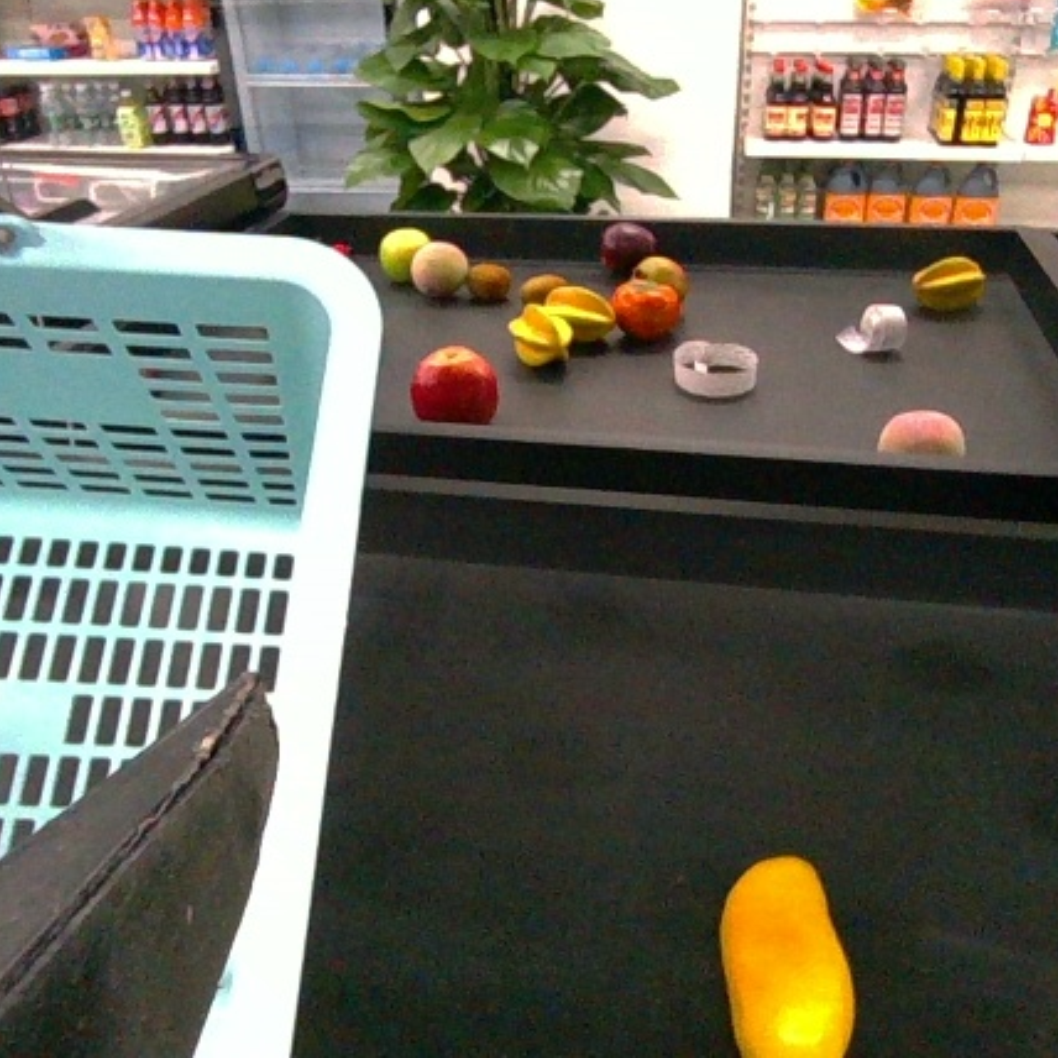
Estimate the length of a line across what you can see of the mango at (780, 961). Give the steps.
Actual span ≈ 6.3 cm
Endpoints: (722, 973), (843, 950)
Span in the image = sqrt((843 - 722)^2 + (973 - 950)^2) = 123 px
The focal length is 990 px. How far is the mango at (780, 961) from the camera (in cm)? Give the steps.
Distance = focal length * actual span / span in the image = 990 * 6.3 / 123 = 50.7 cm
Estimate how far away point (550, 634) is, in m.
0.780
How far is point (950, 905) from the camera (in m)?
0.570
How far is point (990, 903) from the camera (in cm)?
57.1
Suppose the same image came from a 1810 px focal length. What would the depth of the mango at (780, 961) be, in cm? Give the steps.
Distance = focal length * actual span / span in the image = 1810 * 6.3 / 123 = 92.7 cm
